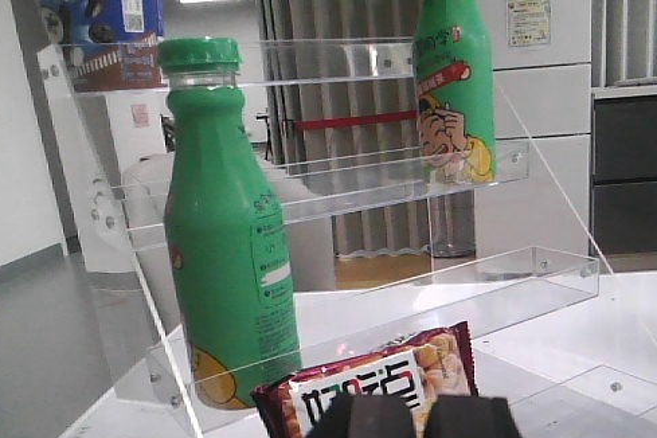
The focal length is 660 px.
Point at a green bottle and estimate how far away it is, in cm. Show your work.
Location: (225, 211)
Edge pixels: (196, 39), (251, 405)
Size in pixels = √((251 - 196)² + (405 - 39)²) = 370 px
Real size ≈ 19.8 cm
Distance from the camera = focal length × real size / size in pixels = 660 × 19.8 / 370 = 35.3 cm
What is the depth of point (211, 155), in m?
0.352
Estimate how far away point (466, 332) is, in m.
0.423
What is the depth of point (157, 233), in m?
0.399
